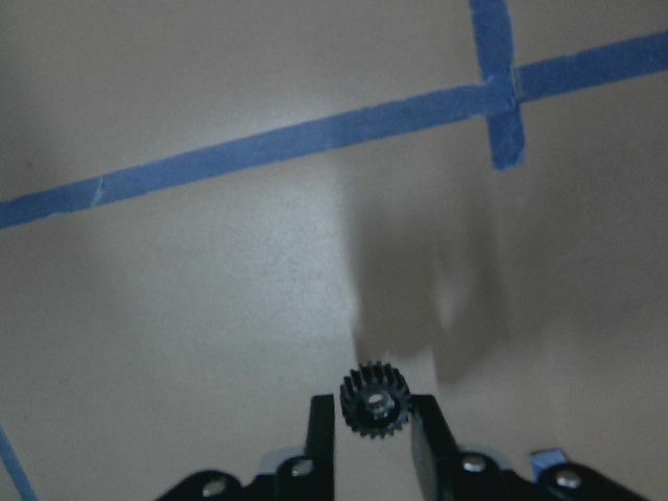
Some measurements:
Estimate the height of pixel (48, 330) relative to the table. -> roughly 0.0cm
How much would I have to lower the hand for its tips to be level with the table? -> roughly 2.0cm
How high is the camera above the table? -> roughly 15.1cm
